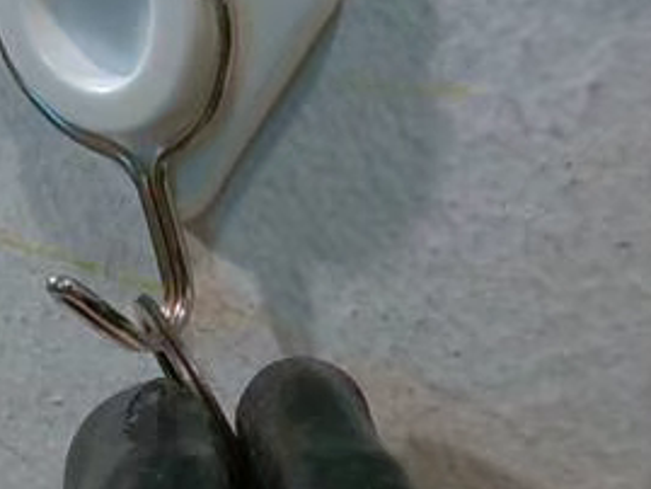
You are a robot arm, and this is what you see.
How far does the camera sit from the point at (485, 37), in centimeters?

9.6

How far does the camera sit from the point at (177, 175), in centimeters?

11.7

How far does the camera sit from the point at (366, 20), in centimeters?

10.1

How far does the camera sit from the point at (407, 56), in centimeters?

10.0

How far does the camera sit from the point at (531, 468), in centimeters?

11.1

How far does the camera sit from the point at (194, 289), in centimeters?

12.7

